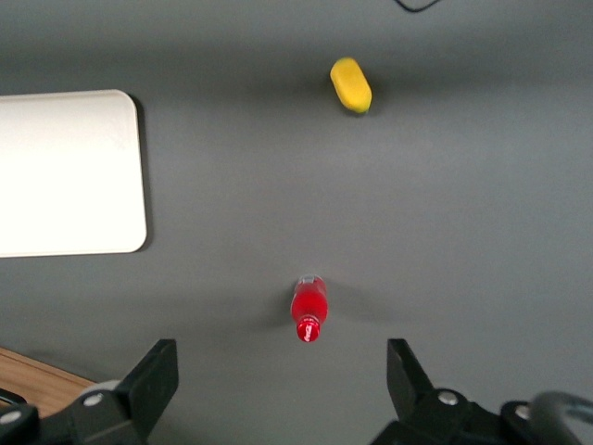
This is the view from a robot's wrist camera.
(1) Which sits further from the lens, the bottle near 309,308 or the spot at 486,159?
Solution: the spot at 486,159
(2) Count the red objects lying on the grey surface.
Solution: There is one red object on the grey surface.
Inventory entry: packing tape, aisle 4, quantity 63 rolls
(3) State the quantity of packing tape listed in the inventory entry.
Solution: The entry lists 63 rolls of packing tape.
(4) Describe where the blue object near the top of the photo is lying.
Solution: The small object near the top is yellow, not blue, and it lies on the grey surface.
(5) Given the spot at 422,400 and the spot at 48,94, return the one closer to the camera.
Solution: the spot at 422,400
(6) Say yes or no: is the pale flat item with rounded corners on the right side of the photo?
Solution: No, it is on the left side.
